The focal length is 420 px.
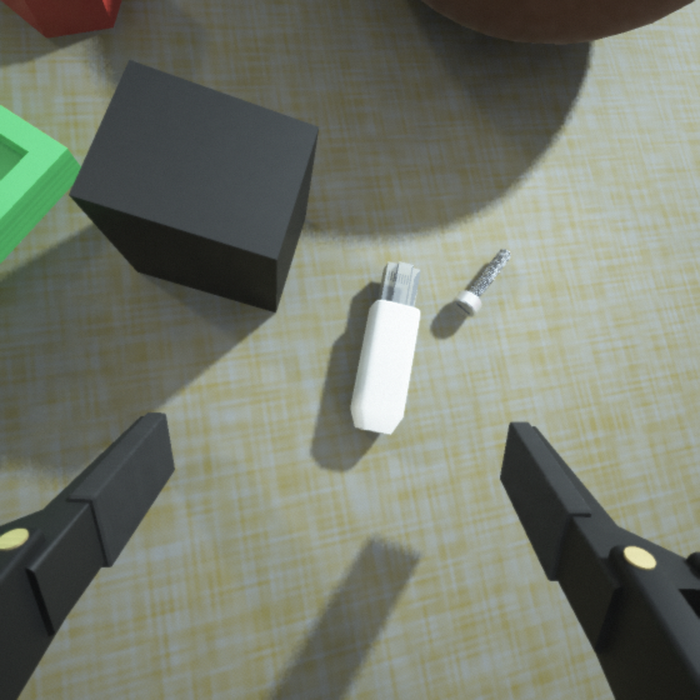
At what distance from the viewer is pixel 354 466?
0.458ft

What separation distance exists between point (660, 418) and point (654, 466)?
0.019 m

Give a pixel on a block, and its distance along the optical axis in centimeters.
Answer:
[199, 185], 9.8 centimeters

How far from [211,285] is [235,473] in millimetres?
59

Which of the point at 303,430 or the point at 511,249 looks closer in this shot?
the point at 303,430

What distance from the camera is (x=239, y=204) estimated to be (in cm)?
9.8

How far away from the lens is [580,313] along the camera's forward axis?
16.5 centimetres

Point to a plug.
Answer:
(388, 351)

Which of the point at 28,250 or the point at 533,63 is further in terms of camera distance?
the point at 533,63

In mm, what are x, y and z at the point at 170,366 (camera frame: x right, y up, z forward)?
(-57, -5, 135)

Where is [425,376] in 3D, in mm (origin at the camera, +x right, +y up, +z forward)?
(27, -9, 149)

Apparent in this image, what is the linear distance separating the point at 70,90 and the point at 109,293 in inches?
2.90

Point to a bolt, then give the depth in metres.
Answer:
(471, 298), 0.147 metres

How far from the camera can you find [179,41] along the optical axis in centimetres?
15.5

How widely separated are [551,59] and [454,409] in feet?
0.526

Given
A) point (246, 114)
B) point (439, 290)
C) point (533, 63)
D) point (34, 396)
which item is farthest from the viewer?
point (533, 63)

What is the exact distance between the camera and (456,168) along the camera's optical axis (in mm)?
166

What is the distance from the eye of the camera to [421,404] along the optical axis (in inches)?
5.80

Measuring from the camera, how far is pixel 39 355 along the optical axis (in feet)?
0.423

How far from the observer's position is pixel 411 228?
0.520ft
